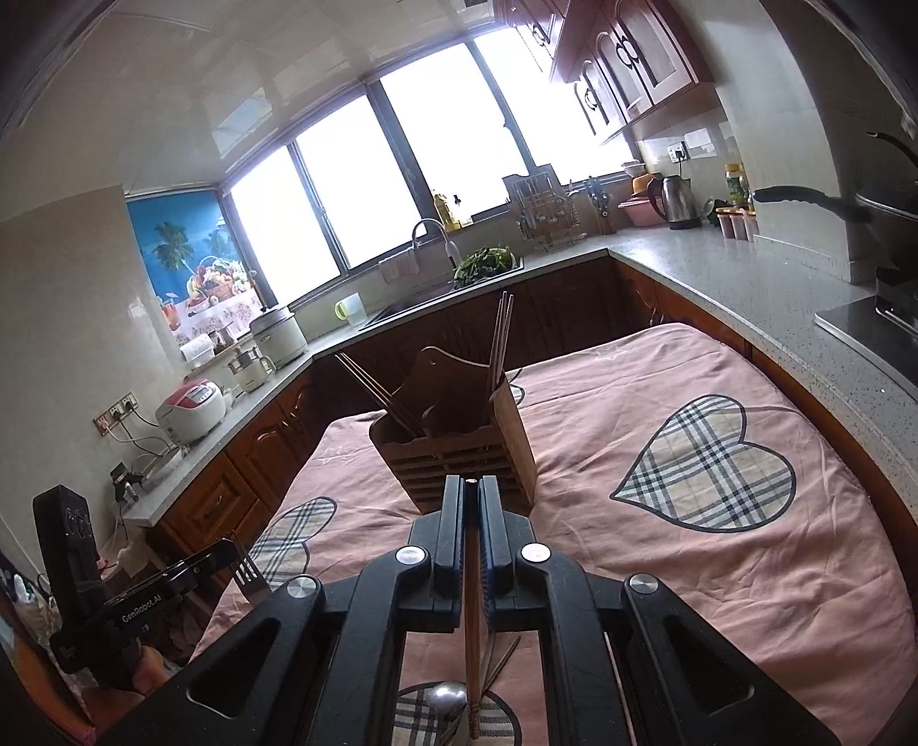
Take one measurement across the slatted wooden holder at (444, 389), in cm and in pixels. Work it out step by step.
Real span ≈ 16.8 cm
Edges: (369, 429), (524, 431)
Apparent span = √((524 − 369)² + (431 − 429)²) = 155 px
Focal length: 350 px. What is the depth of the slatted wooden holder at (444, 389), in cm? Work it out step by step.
Depth = focal length × real span / apparent span = 350 × 16.8 / 155 = 37.9 cm
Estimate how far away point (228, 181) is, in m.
1.805
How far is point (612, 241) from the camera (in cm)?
127.2
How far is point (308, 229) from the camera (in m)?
2.026
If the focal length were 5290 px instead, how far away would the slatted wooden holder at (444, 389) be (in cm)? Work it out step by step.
Depth = focal length × real span / apparent span = 5290 × 16.8 / 155 = 573.4 cm
